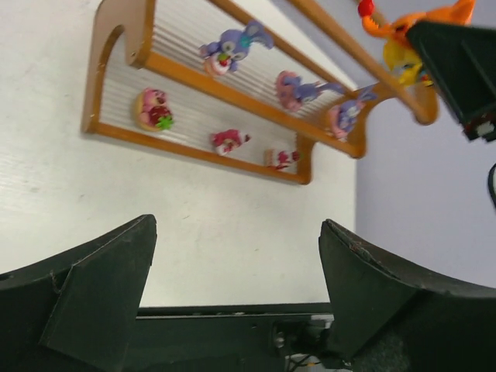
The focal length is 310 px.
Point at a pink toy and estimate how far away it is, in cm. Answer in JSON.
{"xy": [229, 139], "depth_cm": 52.9}
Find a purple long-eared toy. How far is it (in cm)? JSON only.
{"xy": [233, 46], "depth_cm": 33.8}
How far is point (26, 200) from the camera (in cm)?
35.6
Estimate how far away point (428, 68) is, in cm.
21.6
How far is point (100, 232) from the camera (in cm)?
41.1
